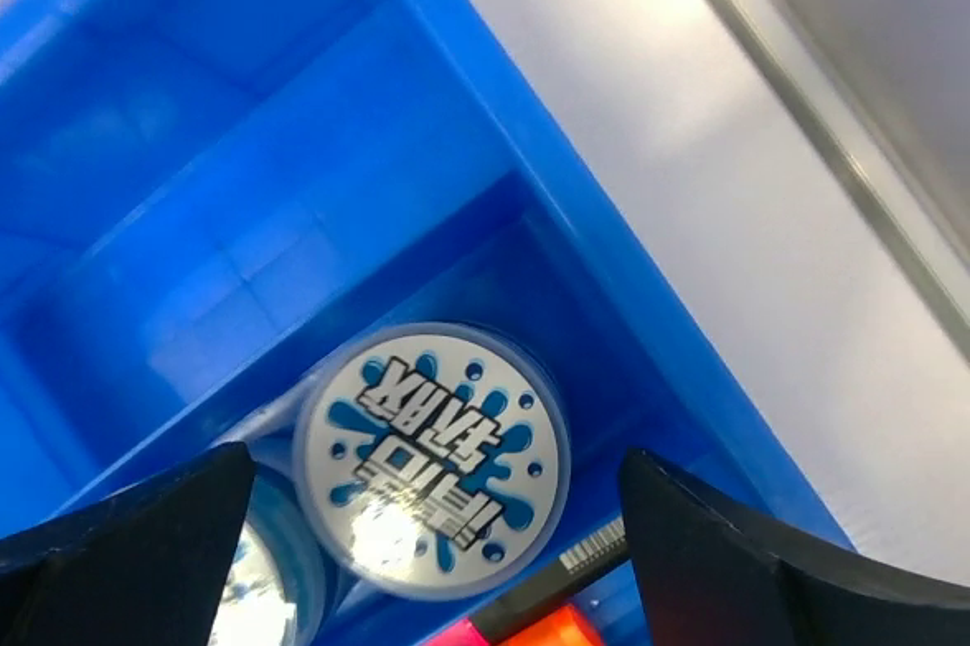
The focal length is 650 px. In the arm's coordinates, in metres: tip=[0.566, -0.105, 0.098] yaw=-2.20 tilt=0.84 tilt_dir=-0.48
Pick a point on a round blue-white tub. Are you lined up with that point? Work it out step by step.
Round blue-white tub: pixel (431, 457)
Where the gripper would land if lowered vertically: (431, 460)
Error right in the image ≈ 0.001 m
Error up in the image ≈ 0.001 m
Image right, in the arm's axes = (cos(yaw), sin(yaw)) = (cos(-2.20), sin(-2.20)) = (-0.589, -0.808)
Image up, in the arm's axes = (-sin(yaw), cos(yaw)) = (0.808, -0.589)
Move = error right · image right + error up · image up = 0.001 · (-0.589, -0.808) + 0.001 · (0.808, -0.589) = (0.000, -0.001) m
Goal = tip + move = (0.566, -0.105) + (0.000, -0.001) = (0.566, -0.106) m
Length of the move = √(0.000² + (-0.001)²) = 0.001 m
Lined up (within 0.02 m)? 0.001 < 0.02, so yes
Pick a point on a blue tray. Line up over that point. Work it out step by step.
Blue tray: pixel (609, 267)
Where the gripper would land if lowered vertically: (431, 460)
Error right in the image ≈ 0.039 m
Error up in the image ≈ 0.042 m
Image right, in the arm's axes = (cos(yaw), sin(yaw)) = (cos(-2.20), sin(-2.20)) = (-0.589, -0.808)
Image up, in the arm's axes = (-sin(yaw), cos(yaw)) = (0.808, -0.589)
Move = error right · image right + error up · image up = 0.039 · (-0.589, -0.808) + 0.042 · (0.808, -0.589) = (0.011, -0.056) m
Goal = tip + move = (0.566, -0.105) + (0.011, -0.056) = (0.577, -0.161) m
Length of the move = √(0.011² + (-0.056)²) = 0.057 m
Lined up already (within 0.02 m)? 0.057 ≥ 0.02, so no
